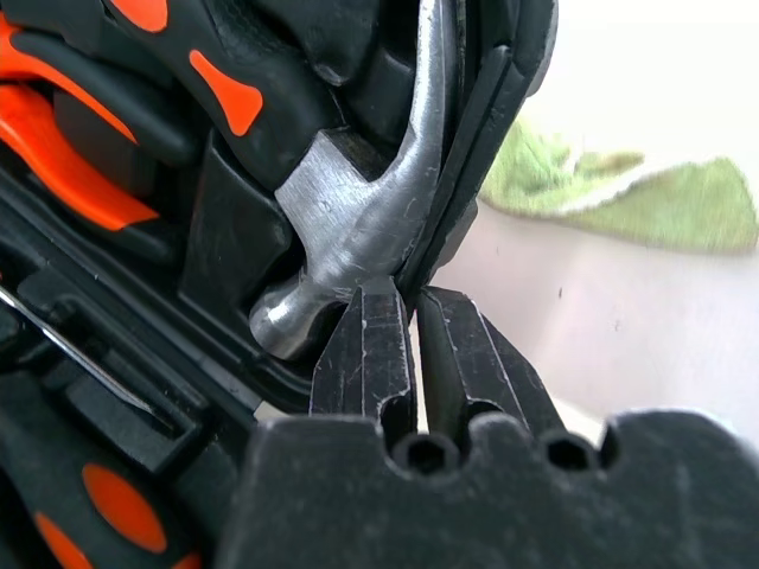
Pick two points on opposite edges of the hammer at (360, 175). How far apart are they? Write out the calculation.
Physical size ≈ 3.1 cm
Endpoints: (314, 142), (424, 221)
Size in the image = √((424 − 314)² + (221 − 142)²) = 135 px
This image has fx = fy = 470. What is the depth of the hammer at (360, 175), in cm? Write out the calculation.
Distance from the camera = focal length × physical size ÷ size in the image = 470 × 3.1 ÷ 135 = 10.8 cm
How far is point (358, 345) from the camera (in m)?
0.077
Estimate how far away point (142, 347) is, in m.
0.171
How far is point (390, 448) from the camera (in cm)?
6.5
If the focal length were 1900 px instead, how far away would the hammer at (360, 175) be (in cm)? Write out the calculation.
Distance from the camera = focal length × physical size ÷ size in the image = 1900 × 3.1 ÷ 135 = 43.6 cm
